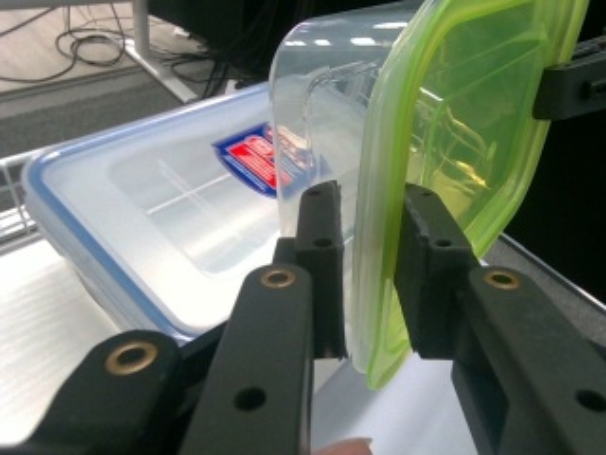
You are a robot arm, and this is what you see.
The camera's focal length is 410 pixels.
depth of pixel (38, 363)
Roughly is fine.
Answer:
Around 0.20 m.
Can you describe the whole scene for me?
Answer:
Black gripper jaws pinch the rim of a clear plastic container with a bright green lid, which is tipped on its side. Behind it, a larger translucent container with a blue rim and a red and blue label rests on a pale surface. Farther back, there are dark cables on the floor near a light-coloured metal leg.
How far away does the blue-rimmed box at (141, 222) sit from the point where this was shot? Roughly is fine.
Answer:
Around 0.18 m.
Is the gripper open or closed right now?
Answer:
Closed around a container's edge
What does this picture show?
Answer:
A black gripper is holding a clear plastic container with a green lid, with a larger blue-rimmed container behind it.
